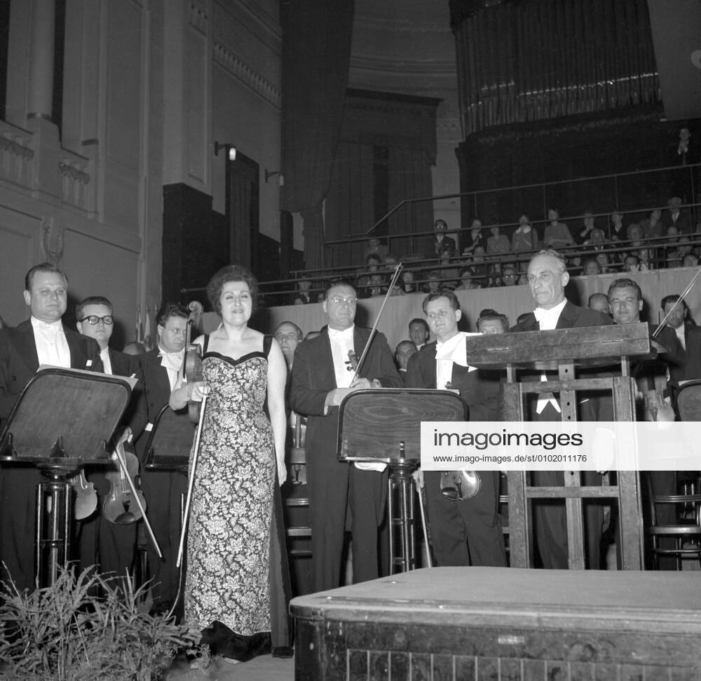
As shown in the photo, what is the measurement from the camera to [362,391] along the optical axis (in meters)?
2.65

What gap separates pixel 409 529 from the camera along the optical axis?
111 inches

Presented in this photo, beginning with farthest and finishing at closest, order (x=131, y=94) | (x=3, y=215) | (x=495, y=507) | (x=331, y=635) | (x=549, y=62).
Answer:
1. (x=549, y=62)
2. (x=131, y=94)
3. (x=3, y=215)
4. (x=495, y=507)
5. (x=331, y=635)

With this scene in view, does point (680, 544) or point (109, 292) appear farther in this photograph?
point (109, 292)

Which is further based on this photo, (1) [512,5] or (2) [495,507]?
(1) [512,5]

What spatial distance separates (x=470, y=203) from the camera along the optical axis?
38.9 ft

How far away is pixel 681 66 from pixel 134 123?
612 cm

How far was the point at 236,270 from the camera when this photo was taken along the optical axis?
121 inches

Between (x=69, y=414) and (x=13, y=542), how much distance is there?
832mm

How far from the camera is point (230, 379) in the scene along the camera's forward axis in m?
2.96

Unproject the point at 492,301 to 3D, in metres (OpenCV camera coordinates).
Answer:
(1.37, -0.37, 7.95)

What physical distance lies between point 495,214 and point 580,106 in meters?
1.89

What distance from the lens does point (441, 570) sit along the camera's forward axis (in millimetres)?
1854

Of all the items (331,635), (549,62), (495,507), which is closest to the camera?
(331,635)

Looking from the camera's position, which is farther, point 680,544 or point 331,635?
point 680,544

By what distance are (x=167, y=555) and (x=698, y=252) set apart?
7.06 metres

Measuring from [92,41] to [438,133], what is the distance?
19.0 feet

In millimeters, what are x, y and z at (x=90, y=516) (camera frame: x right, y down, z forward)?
(-1135, 769, 3592)

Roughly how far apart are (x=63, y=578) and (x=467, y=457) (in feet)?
4.17

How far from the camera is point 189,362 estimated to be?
2.98 m

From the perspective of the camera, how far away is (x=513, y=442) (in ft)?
6.90

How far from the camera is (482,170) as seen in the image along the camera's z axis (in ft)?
38.4

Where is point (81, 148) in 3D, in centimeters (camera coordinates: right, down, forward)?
(-292, -209, 892)
